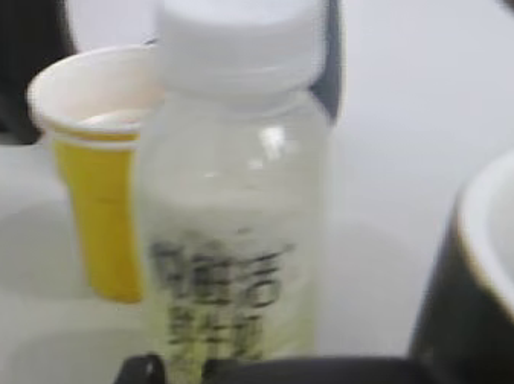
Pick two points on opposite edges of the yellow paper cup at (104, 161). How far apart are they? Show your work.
Physical span ≈ 10.1 cm
Opposite edges: (86, 53), (128, 304)
Span in pixels = sqrt((128 - 86)^2 + (304 - 53)^2) = 254 px
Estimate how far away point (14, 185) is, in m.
0.382
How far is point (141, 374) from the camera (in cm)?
10.8
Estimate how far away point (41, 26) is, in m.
0.397
